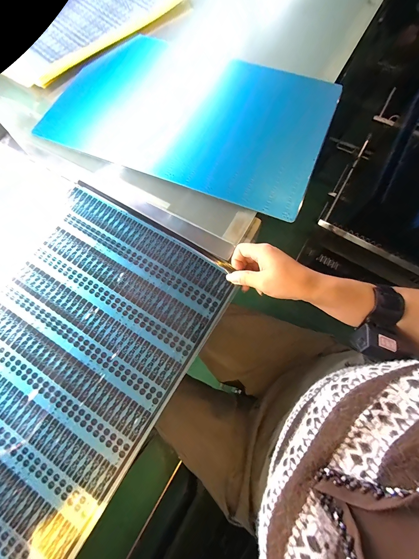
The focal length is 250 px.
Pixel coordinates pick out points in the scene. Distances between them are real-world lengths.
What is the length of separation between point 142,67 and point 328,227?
53.7 centimetres

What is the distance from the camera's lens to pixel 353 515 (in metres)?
0.185

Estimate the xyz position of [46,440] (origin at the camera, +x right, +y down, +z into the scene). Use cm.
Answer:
(-20.9, 20.6, 32.2)

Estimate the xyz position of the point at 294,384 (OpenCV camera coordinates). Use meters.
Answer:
(0.152, 0.188, 0.449)

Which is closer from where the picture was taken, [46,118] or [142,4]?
[46,118]

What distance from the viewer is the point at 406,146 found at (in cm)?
77.0

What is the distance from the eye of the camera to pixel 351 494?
191 mm

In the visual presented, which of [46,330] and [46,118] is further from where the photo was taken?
[46,118]

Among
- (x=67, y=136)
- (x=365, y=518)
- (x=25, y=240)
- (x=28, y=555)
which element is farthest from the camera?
(x=67, y=136)

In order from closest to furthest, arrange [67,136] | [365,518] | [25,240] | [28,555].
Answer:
[365,518], [28,555], [25,240], [67,136]

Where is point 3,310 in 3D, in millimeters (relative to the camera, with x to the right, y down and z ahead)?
(-307, 47, 373)

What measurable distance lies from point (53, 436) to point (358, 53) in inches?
71.17

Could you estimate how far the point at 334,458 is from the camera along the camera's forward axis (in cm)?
21.4

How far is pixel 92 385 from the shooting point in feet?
1.116

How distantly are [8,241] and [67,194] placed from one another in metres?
0.124

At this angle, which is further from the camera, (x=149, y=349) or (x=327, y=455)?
(x=149, y=349)

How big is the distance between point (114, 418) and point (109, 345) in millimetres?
94

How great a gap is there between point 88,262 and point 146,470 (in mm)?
1059

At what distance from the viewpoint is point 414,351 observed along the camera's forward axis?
30.9cm

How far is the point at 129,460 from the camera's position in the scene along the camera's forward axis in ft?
1.012

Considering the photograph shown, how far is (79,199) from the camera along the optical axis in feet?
1.391

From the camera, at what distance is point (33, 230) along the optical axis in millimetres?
419

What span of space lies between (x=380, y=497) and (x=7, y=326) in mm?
466
